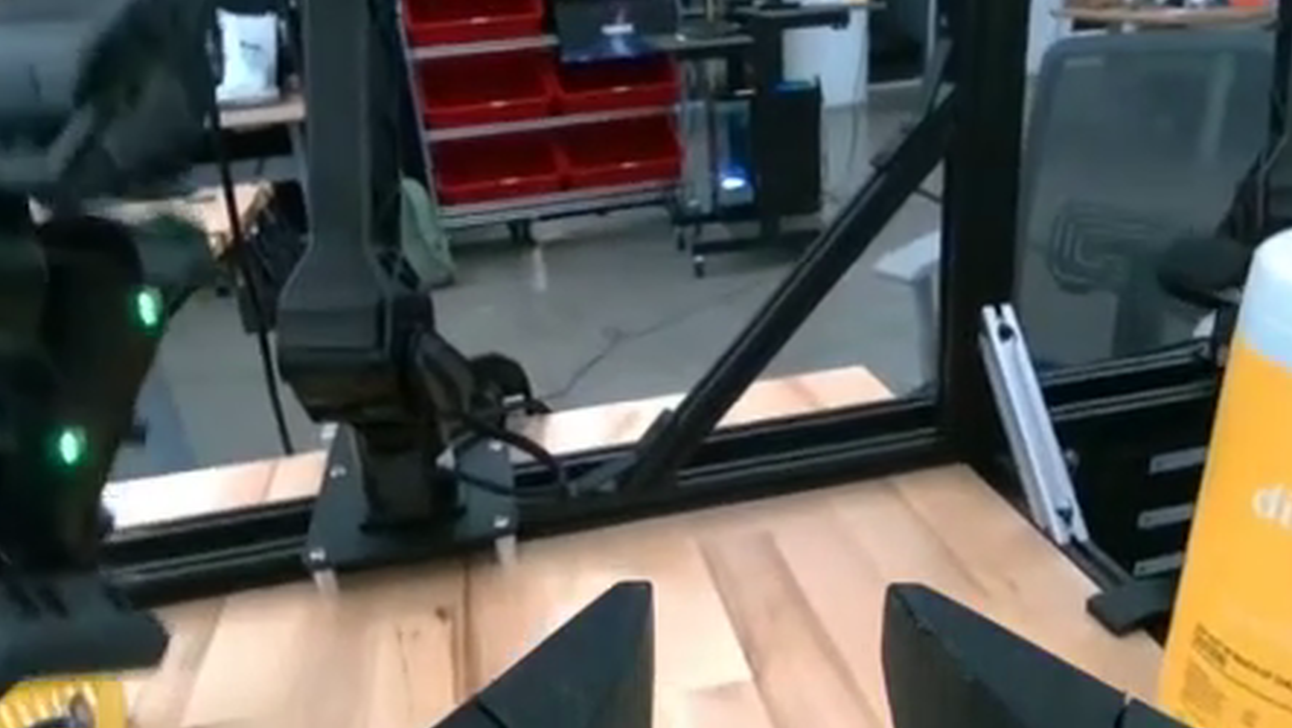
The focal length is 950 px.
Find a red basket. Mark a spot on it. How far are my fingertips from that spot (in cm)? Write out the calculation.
Where the fingertips would meet: at (776, 634), depth ≈ 11.0 cm
Red basket: at (501, 167), depth ≈ 431.0 cm
Forward = object depth - fingertip depth = 431.0 - 11.0 = 420.0 cm
Right of the fingertips ≈ -86.6 cm
Down from the fingertips ≈ -140.1 cm
Straight-line distance = √(forward² + right² + down²) = √(420.0² + (-86.6)² + (-140.1)²) = 451.1 cm
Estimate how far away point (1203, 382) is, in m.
0.661
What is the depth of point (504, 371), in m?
0.735
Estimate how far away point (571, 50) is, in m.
3.912
